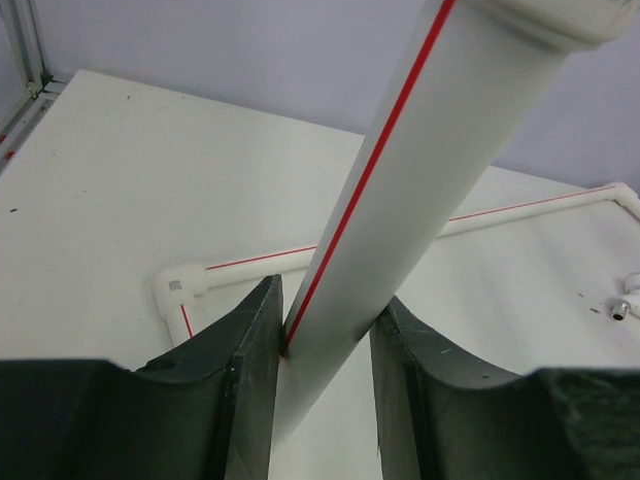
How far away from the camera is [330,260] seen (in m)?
0.102

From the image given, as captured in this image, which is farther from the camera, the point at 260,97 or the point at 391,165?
the point at 260,97

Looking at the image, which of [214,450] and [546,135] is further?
[546,135]

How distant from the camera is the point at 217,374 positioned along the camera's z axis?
6.7 cm

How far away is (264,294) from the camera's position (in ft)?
0.413

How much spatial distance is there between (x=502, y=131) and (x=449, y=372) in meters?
0.044

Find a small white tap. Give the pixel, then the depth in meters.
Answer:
(627, 305), 0.569 meters

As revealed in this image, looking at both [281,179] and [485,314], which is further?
[281,179]

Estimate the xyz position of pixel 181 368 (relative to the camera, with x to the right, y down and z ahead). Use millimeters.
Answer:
(-25, 23, 71)

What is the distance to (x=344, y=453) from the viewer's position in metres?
0.347

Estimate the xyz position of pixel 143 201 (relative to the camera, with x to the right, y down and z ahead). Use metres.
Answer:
(-0.205, -0.045, 0.466)

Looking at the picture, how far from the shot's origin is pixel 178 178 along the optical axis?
0.506 metres

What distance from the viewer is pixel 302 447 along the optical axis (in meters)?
0.341

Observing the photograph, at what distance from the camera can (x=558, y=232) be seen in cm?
67.7

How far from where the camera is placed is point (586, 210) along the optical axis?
0.754m

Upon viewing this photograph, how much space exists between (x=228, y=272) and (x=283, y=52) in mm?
367

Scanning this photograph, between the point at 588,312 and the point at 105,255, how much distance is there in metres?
0.624
